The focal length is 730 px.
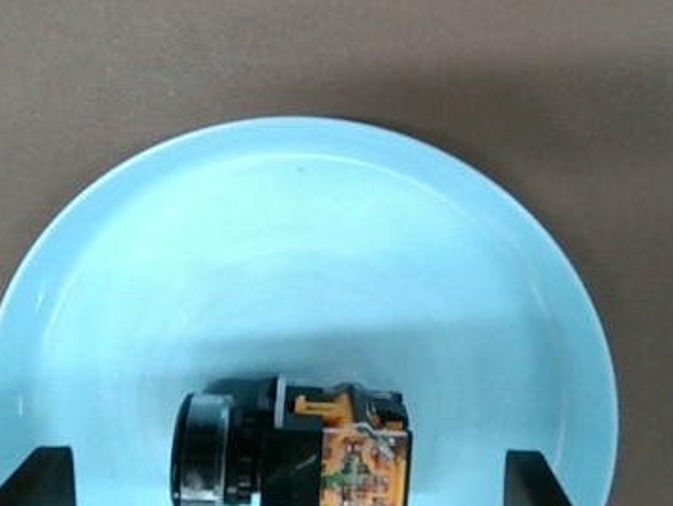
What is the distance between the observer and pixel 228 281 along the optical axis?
22.2 centimetres

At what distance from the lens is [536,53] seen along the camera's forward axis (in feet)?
0.689

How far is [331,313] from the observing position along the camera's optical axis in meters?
0.224

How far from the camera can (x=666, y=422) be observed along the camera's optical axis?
0.234 metres

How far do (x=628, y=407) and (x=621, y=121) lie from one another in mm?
90

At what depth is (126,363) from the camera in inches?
8.99

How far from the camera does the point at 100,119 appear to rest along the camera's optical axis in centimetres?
21.7

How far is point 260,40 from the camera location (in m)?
0.211

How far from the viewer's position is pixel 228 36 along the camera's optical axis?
21.1cm

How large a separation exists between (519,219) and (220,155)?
0.284ft

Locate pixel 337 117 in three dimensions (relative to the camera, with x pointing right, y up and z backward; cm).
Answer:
(0.0, 4.0, -21.5)

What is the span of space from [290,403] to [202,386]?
3.1 centimetres

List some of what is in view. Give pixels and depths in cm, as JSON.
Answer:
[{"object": "blue plate", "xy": [294, 228], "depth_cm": 21.7}, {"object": "orange switch", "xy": [294, 461], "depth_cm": 20.6}]

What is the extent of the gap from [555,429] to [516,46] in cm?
11.6

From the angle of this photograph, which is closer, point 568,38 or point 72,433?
point 568,38

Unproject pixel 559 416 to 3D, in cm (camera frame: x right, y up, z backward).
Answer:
(6.8, -5.0, -22.4)

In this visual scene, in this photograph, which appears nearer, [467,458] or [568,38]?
[568,38]
